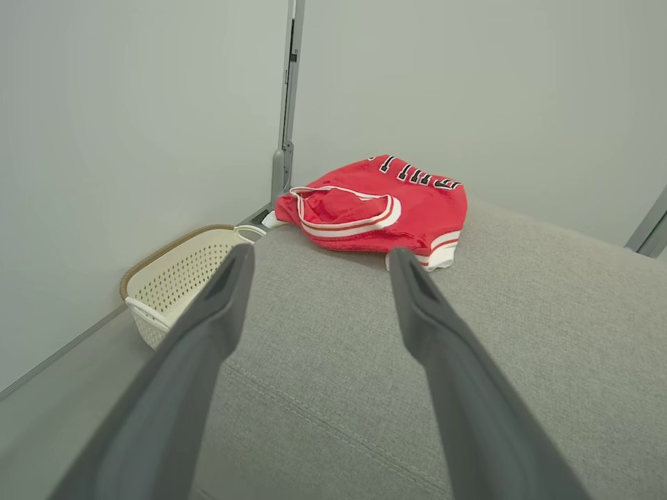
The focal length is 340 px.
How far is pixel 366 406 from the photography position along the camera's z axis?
0.917ft

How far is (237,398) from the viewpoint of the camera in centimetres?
29.0

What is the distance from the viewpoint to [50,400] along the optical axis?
1.686 feet

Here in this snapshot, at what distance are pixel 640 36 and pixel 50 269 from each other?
115.2 centimetres

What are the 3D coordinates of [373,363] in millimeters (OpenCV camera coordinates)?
(35, 100, 303)

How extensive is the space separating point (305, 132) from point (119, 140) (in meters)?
0.65

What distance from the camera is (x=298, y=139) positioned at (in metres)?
1.09

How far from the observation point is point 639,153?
75.4cm

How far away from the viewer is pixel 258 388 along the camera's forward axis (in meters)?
0.29

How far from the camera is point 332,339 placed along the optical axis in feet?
1.03

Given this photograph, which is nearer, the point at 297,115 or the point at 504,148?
the point at 504,148

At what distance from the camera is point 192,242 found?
0.74m

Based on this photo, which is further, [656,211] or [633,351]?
[656,211]

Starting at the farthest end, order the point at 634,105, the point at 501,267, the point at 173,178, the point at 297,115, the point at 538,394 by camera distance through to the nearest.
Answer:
1. the point at 297,115
2. the point at 634,105
3. the point at 173,178
4. the point at 501,267
5. the point at 538,394

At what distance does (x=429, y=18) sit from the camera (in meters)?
0.79

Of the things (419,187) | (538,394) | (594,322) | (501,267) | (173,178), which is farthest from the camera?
(173,178)

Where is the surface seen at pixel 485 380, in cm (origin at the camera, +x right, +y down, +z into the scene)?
(2.8, 2.4, 6.5)

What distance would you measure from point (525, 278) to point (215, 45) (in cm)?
66.6

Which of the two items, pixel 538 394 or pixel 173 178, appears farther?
pixel 173 178

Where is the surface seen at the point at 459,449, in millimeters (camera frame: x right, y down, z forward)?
(23, 36, 63)

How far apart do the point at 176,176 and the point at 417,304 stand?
26.65 inches

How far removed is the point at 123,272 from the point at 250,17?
58.9 centimetres

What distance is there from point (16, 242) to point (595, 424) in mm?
674
